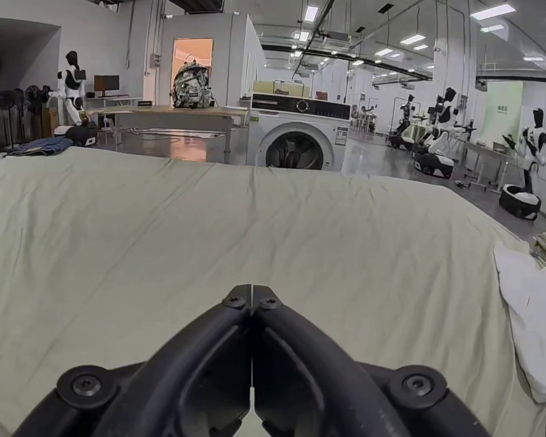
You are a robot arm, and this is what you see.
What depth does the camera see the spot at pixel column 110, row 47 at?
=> Estimated at 3.81 metres.
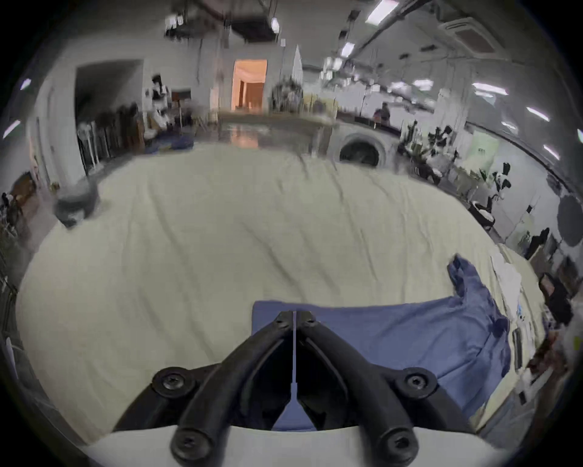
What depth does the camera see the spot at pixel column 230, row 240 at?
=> Estimated at 0.31 metres.
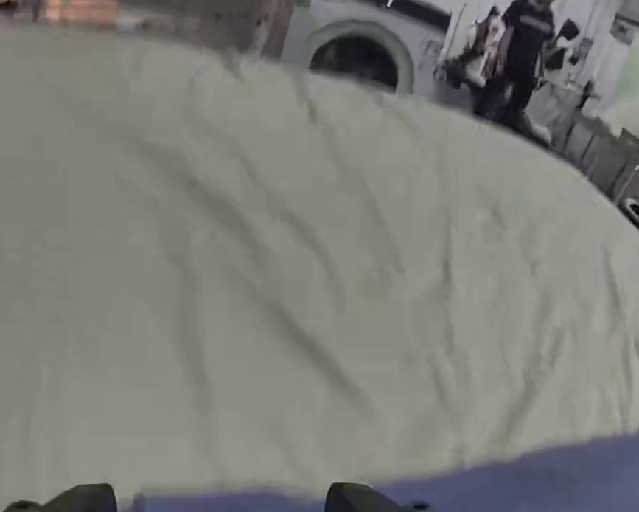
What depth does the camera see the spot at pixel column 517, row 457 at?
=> Estimated at 0.27 metres.
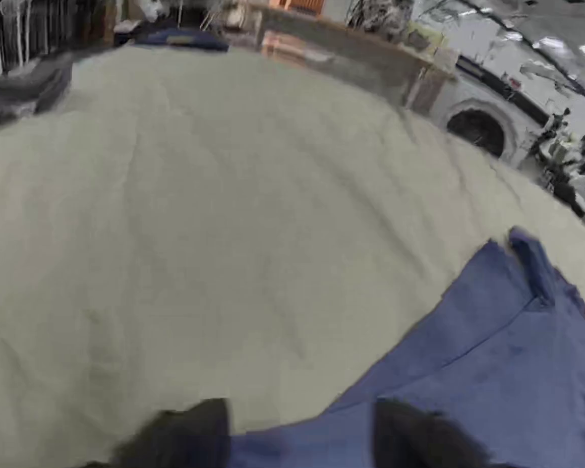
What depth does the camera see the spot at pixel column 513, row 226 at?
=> Estimated at 0.45 metres.
